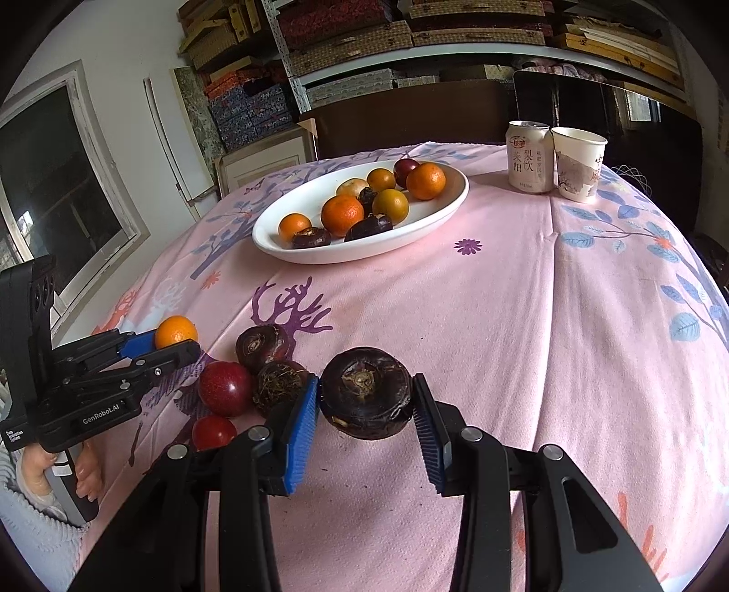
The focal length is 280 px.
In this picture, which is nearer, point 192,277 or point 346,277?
point 346,277

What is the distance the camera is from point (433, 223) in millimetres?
226

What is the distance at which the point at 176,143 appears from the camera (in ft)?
3.386

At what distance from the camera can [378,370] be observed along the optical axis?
11.7 centimetres

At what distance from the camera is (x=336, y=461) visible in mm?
135

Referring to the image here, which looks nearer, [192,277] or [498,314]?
[498,314]

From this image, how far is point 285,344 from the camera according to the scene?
0.189m

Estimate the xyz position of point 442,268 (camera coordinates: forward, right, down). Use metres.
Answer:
(0.226, 0.063, -0.035)

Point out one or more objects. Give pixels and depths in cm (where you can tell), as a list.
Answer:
- paper cup (579, 162): 21.5 cm
- small red tomato (213, 431): 13.9 cm
- drink can (529, 155): 25.8 cm
- dark water chestnut (367, 392)

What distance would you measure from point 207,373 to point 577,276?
279 mm

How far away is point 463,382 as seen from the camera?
0.150 metres

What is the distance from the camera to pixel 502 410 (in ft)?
0.425

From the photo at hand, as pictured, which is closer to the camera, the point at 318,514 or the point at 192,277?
the point at 318,514

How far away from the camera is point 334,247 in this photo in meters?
0.219

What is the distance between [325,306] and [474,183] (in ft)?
0.895

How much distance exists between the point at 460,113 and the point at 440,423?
1162mm

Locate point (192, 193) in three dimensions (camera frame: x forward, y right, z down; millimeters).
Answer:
(1228, -956, -642)

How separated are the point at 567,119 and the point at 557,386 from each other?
1.086 metres
